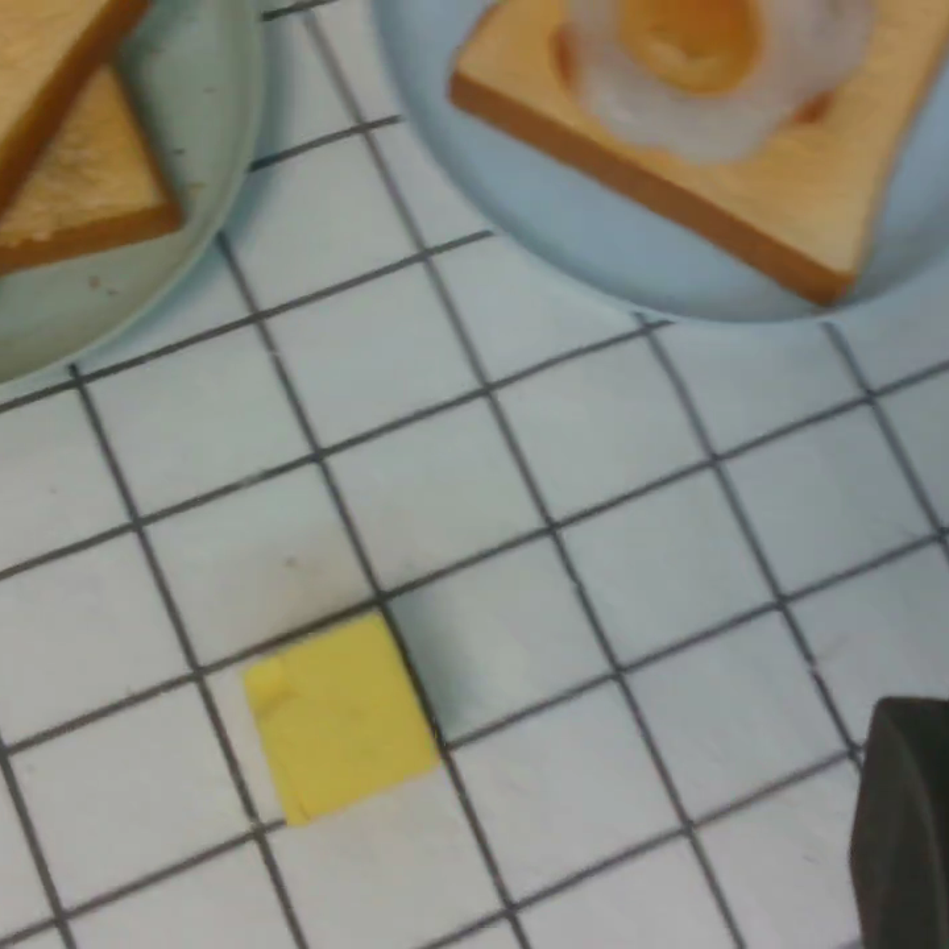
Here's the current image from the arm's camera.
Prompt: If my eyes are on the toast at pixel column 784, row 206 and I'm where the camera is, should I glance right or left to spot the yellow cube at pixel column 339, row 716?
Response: left

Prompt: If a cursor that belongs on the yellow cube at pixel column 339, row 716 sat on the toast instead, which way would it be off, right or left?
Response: right

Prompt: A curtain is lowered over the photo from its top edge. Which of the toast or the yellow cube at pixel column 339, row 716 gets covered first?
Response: the toast

